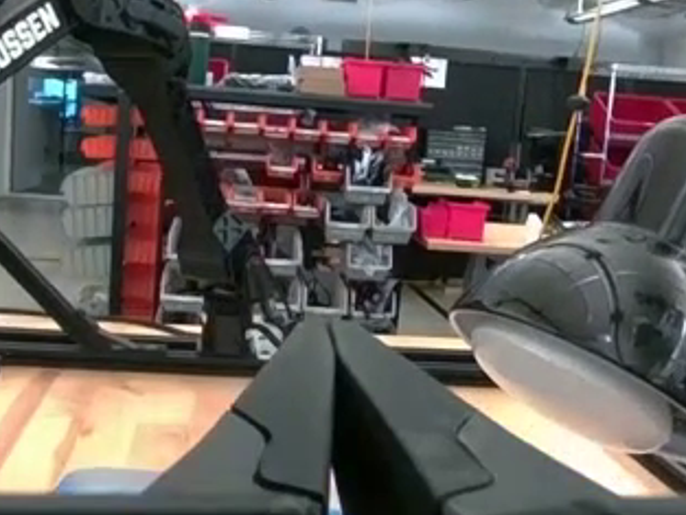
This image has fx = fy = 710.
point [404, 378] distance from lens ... 0.08 meters
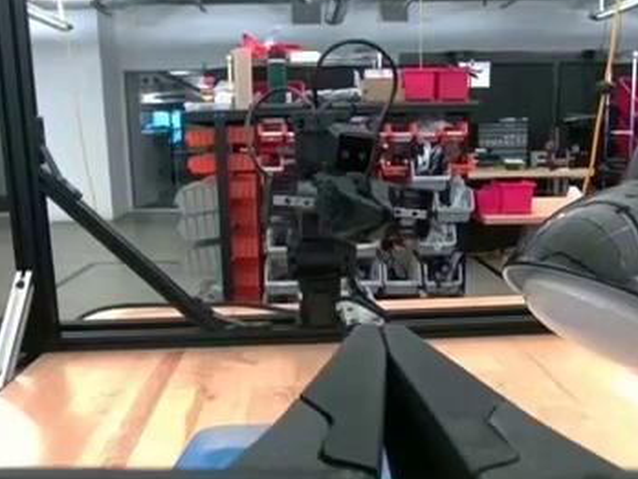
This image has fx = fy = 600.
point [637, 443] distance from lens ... 0.51 meters
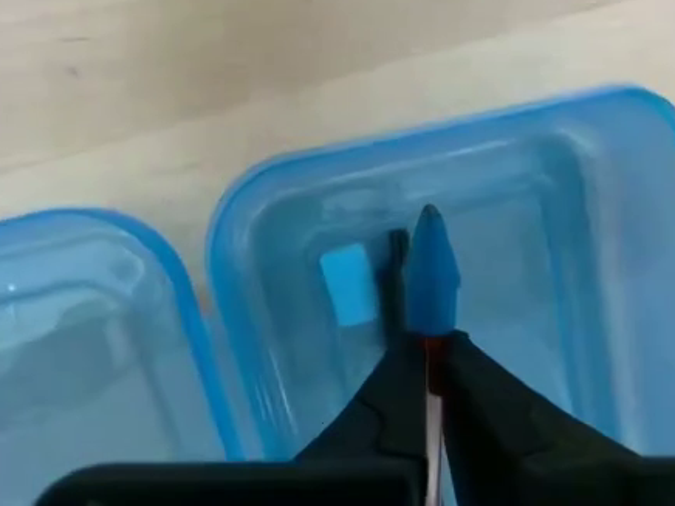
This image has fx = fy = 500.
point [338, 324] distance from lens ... 0.15 meters
